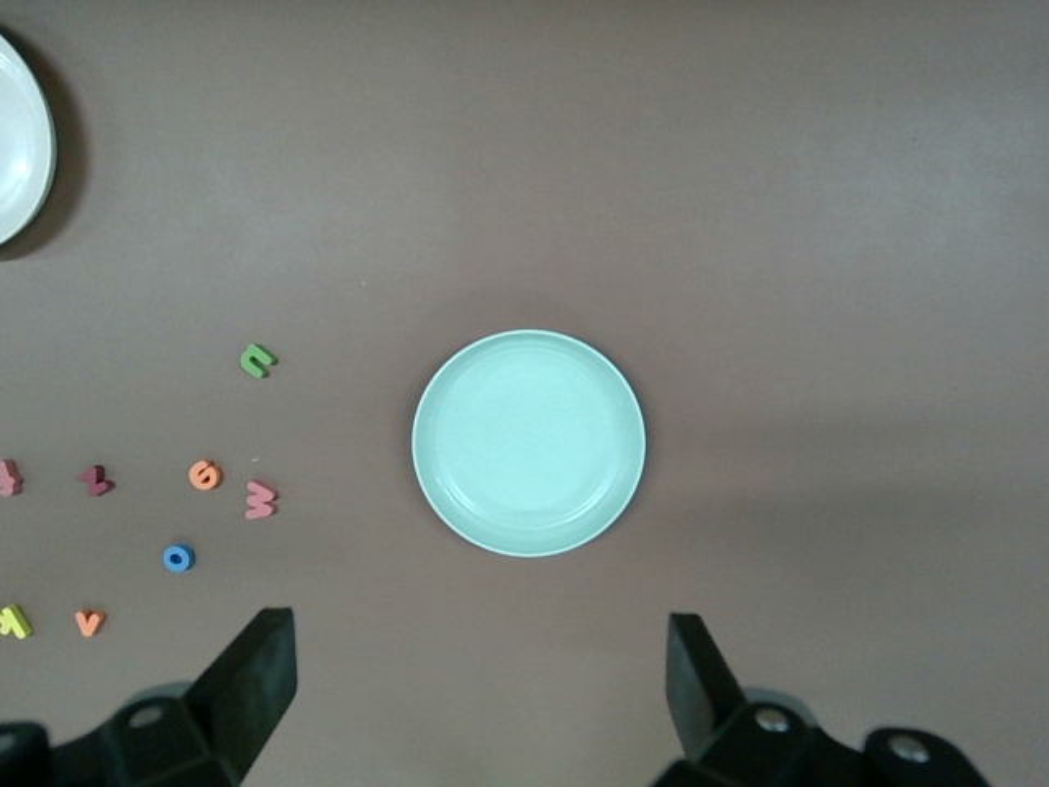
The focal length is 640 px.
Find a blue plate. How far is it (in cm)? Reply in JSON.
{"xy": [530, 427], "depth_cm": 55.9}
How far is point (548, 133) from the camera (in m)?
0.523
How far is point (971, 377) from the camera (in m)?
0.542
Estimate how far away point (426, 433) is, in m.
0.549
